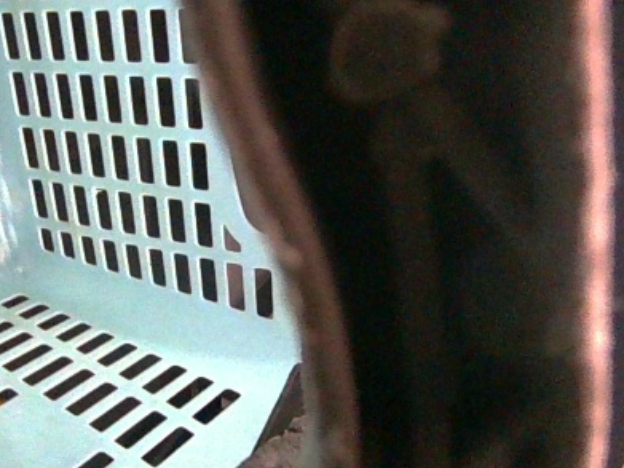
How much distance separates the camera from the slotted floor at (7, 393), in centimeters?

about 26.3 cm

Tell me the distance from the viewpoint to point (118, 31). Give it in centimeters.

about 26.8 cm

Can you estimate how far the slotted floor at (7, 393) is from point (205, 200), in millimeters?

about 119 mm

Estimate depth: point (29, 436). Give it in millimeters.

about 239 mm

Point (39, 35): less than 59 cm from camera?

yes

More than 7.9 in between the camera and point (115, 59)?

yes

